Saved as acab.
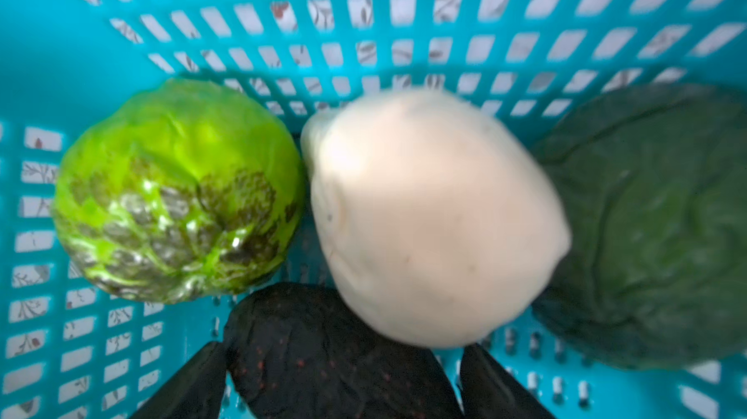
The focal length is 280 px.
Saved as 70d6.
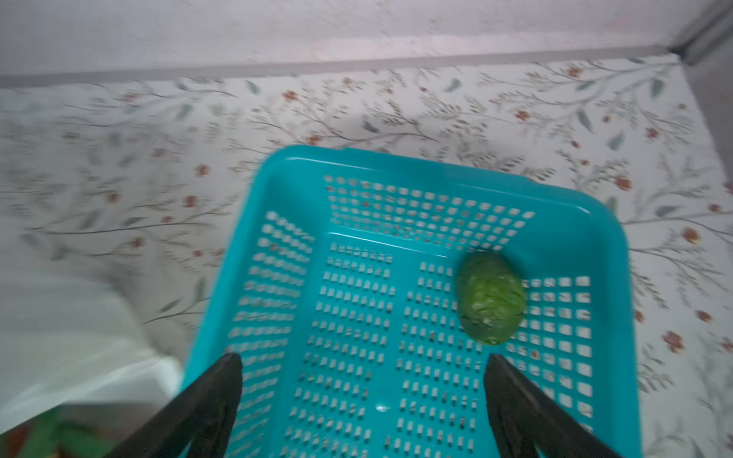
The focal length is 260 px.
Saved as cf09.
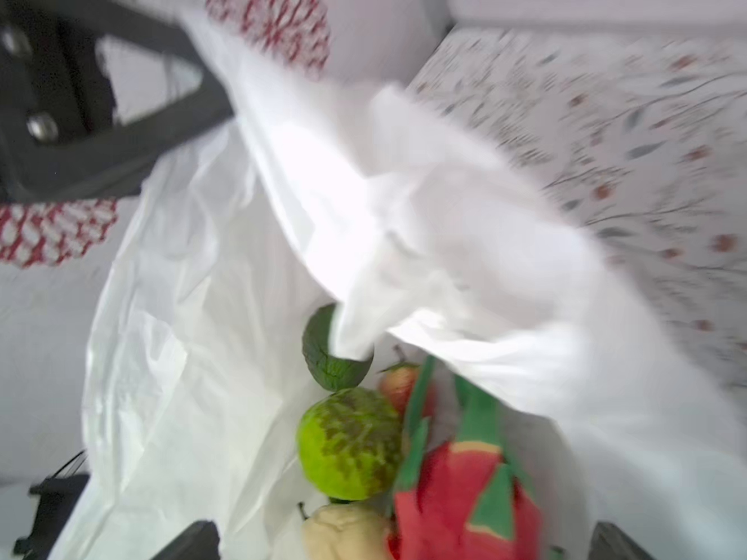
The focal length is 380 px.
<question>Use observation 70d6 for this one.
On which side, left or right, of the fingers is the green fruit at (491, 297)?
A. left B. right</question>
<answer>B.</answer>
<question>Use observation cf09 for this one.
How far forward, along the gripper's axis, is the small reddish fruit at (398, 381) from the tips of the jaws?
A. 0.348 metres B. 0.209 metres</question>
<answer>B.</answer>
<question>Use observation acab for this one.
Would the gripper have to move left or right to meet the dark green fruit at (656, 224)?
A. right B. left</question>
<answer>A.</answer>
